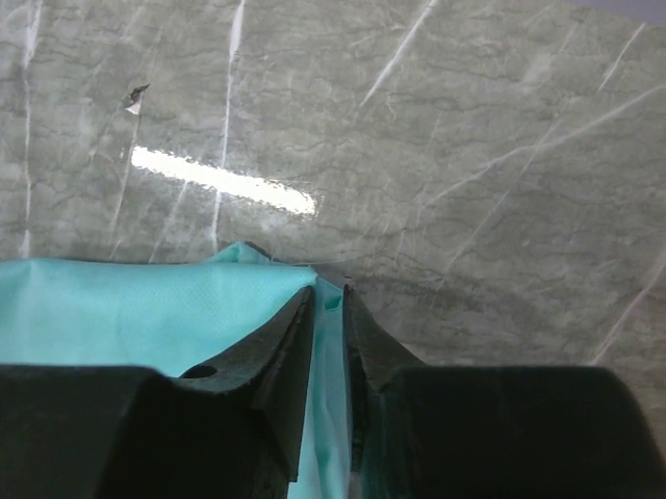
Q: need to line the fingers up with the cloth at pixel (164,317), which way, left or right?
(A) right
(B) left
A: (B)
